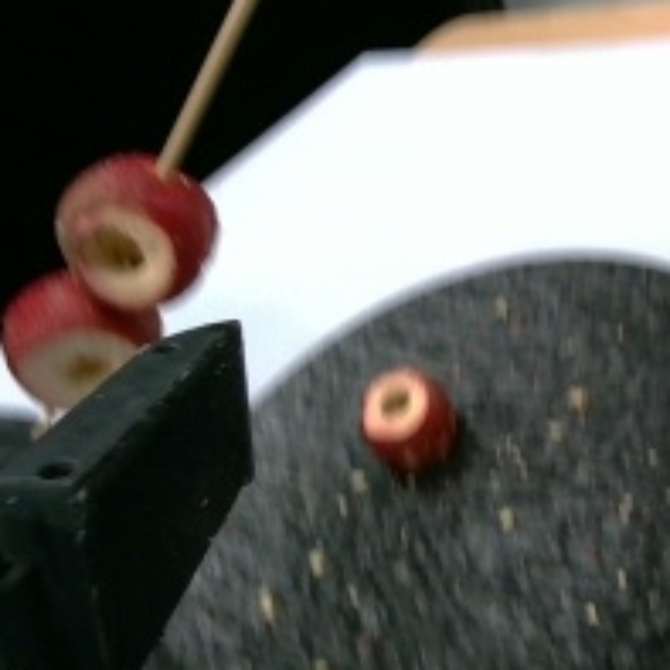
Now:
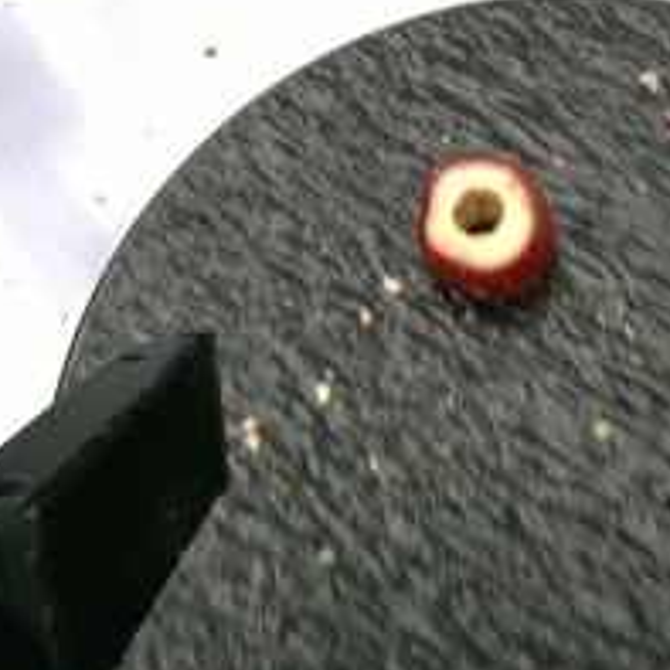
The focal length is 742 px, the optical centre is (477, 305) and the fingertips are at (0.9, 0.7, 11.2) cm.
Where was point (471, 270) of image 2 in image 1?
[396, 442]
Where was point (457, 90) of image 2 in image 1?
[388, 352]
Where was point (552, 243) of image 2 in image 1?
[450, 414]
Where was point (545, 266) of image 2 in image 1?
[451, 431]
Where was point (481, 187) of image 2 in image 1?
[395, 388]
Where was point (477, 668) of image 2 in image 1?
out of view
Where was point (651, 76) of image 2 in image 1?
[502, 303]
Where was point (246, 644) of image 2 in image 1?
out of view
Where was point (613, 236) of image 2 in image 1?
[500, 409]
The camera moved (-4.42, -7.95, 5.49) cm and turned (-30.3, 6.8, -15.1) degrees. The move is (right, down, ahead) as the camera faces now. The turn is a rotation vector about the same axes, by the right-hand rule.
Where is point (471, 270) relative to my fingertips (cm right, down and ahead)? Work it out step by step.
In image 1: (396, 442)
Lens distortion: small
Without the rotation = (396, 442) rotated by (30.3, -6.8, 15.1) degrees = (317, -2)
Disparity in y = -2 - 270 = -272 px
Pixels from centre = -2 - 305 = -307 px
Depth = (focal length · move down - pixels from centre · move ahead) / disparity = (742 · (-7.95) - (-307) · 5.49) / (-272) = (-5898.9 - (-1685.43)) / (-272) = -4213.47 / (-272) = 15.5 cm
Right of the camera = (x - centre x) · depth / focal length = (471 - 477) · 15.5 / 742 = -0.1 cm
Down from the camera = (y - centre y) · depth / focal length = (270 - 305) · 15.5 / 742 = -0.7 cm
Offset = (right, down, depth) - fingertips = (-0.1, -0.7, 15.5) - (0.9, 0.7, 11.2) = (-1.0, -1.4, 4.3) cm
Between the fingers? no
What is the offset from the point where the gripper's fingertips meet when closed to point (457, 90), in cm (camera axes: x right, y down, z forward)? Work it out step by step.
In image 1: (388, 352)
Lens distortion: small
Without the rotation = (388, 352) rotated by (30.3, -6.8, 15.1) degrees = (326, -111)
Disparity in y = -111 - 90 = -201 px
Pixels from centre = -111 - 305 = -416 px
Depth = (focal length · move down - pixels from centre · move ahead) / disparity = (742 · (-7.95) - (-416) · 5.49) / (-201) = (-5898.9 - (-2283.84)) / (-201) = -3615.06 / (-201) = 18.0 cm
Right of the camera = (x - centre x) · depth / focal length = (457 - 477) · 18.0 / 742 = -0.5 cm
Down from the camera = (y - centre y) · depth / focal length = (90 - 305) · 18.0 / 742 = -5.2 cm
Offset = (right, down, depth) - fingertips = (-0.5, -5.2, 18.0) - (0.9, 0.7, 11.2) = (-1.4, -5.9, 6.8) cm
Between the fingers? no
